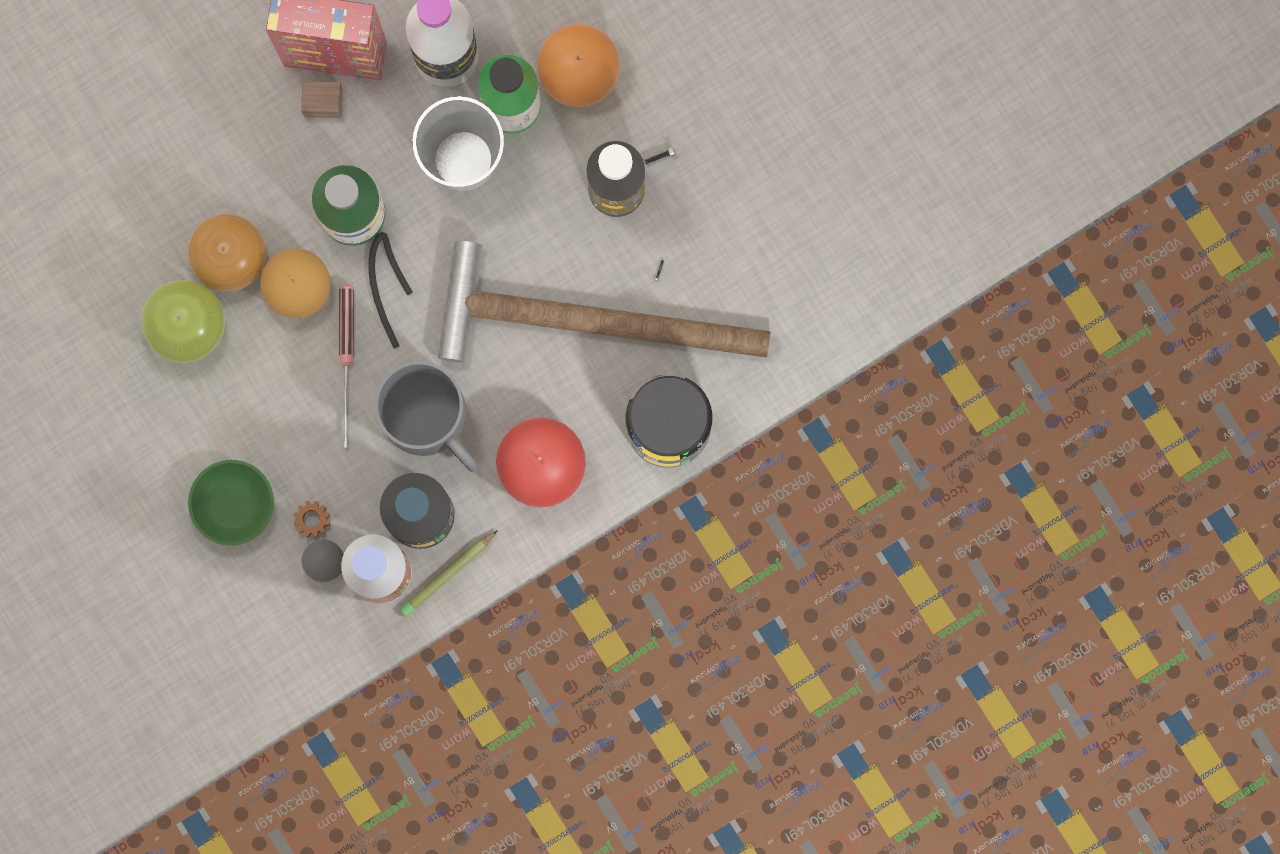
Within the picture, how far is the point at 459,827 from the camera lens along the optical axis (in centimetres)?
425.9

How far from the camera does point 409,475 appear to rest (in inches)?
140.78

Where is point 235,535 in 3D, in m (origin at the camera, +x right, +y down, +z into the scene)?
(-0.373, 0.100, 3.661)

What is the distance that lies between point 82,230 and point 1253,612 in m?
1.372

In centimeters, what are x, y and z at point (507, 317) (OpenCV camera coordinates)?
(-12.2, -10.1, 366.8)

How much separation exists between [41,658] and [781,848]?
3.127ft

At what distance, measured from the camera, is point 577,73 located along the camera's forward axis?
3640 mm

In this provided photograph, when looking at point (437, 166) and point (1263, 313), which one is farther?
point (1263, 313)

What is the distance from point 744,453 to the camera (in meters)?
4.295

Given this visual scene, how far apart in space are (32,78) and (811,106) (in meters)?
0.729

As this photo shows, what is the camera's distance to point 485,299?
3666mm

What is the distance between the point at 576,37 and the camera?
3.646 m

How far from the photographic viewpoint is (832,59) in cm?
371.1

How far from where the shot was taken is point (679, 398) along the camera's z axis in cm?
357.8

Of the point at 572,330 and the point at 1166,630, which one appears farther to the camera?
the point at 1166,630

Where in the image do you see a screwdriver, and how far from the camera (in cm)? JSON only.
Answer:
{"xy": [346, 342], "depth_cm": 367.4}

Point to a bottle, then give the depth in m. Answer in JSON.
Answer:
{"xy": [348, 205], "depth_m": 3.555}

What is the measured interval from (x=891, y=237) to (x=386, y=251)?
47.0 centimetres
